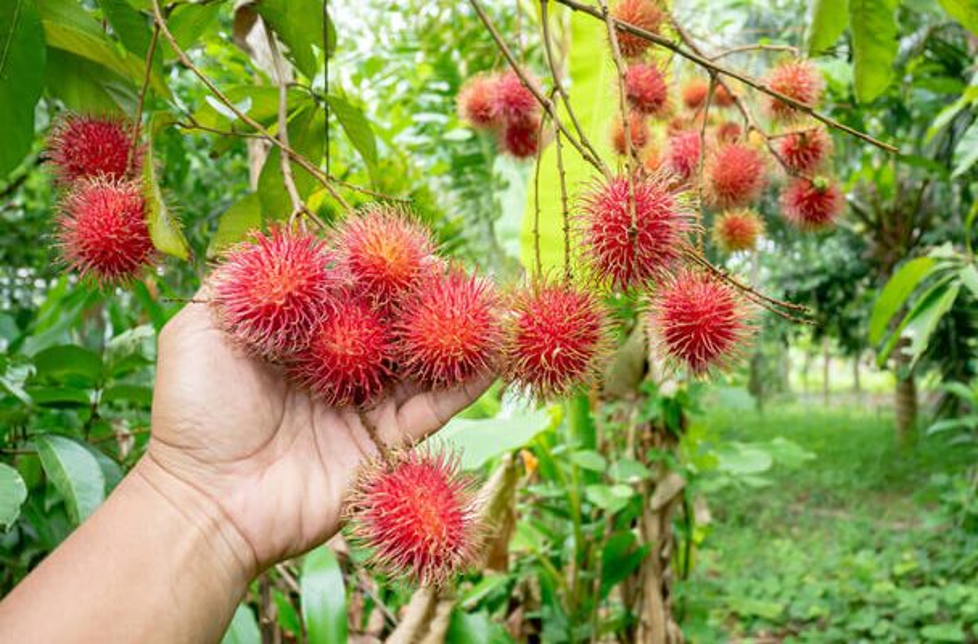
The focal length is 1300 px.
The object referred to as the cluster of rambutan at (100, 198) is roughly 7 cm long.
The width across the red rambutan at (417, 516) works out to 5 cm.
In camera coordinates, the cluster of rambutan at (100, 198) has a depth of 55 cm.
